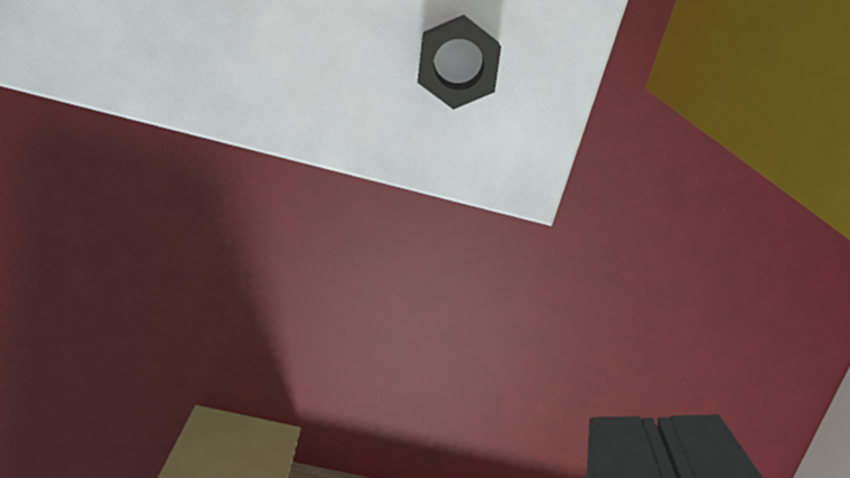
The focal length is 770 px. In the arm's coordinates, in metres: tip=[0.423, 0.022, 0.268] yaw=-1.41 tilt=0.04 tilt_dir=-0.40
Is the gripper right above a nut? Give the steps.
Nut: pixel (470, 86)
Where the gripper would land: (504, 101)
Offset right in the image ≈ -0.018 m
Offset up in the image ≈ 0.012 m
Image right, in the arm's axes = (cos(yaw), sin(yaw)) = (cos(-1.41), sin(-1.41)) = (0.160, -0.987)
Image up, in the arm's axes = (-sin(yaw), cos(yaw)) = (0.987, 0.160)
Move = offset right × image right + offset up × image up = -0.018 × (0.160, -0.987) + 0.012 × (0.987, 0.160) = (0.009, 0.020) m
Goal = tip + move = (0.423, 0.022) + (0.009, 0.020) = (0.432, 0.042) m
Length of the move = √(0.009² + 0.020²) = 0.022 m
Lined up (within 0.02 m)? 0.022 ≥ 0.02, so no
